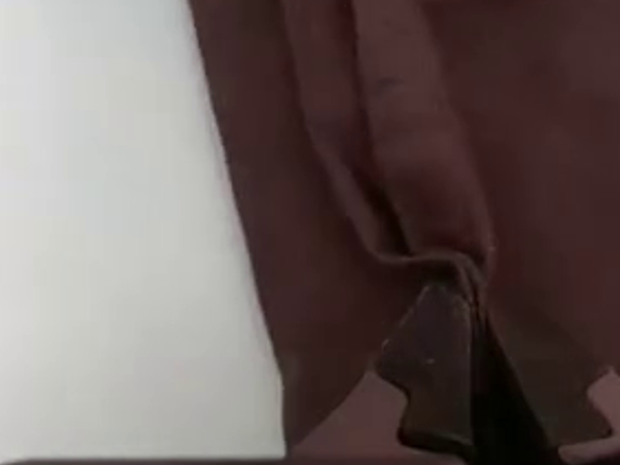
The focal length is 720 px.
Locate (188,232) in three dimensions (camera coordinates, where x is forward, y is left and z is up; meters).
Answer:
(0.151, 0.024, 0.000)

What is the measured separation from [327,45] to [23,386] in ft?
0.30

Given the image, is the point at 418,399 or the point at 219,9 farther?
the point at 219,9

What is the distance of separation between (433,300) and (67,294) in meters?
0.09

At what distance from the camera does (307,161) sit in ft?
0.47

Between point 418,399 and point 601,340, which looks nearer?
point 418,399

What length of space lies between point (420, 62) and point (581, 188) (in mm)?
41

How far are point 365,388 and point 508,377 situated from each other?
0.59 inches

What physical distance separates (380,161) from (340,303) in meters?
0.03

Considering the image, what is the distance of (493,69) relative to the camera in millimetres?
144

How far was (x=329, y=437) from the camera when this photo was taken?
0.06m

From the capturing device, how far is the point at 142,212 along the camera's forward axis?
152 mm

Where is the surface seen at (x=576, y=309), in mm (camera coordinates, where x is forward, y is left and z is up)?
(131, -51, -15)

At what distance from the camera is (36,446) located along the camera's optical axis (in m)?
0.14

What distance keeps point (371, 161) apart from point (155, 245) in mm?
48

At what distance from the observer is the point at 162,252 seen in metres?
0.15

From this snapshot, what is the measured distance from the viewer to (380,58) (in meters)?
0.14

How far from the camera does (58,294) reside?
0.15 m

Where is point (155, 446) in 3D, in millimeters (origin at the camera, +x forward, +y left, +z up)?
(142, 29, -41)

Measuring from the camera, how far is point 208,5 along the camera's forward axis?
0.15 meters
